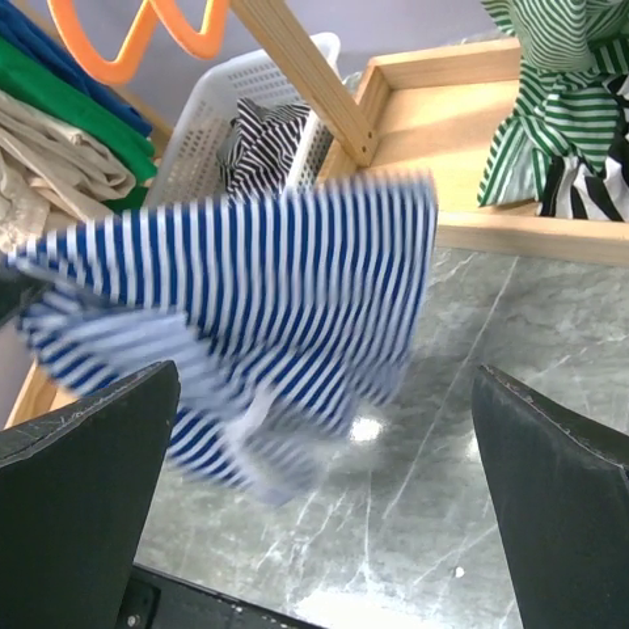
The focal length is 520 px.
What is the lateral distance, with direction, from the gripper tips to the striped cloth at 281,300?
Left 3.5 cm
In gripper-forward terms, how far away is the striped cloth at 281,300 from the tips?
About 14.8 cm
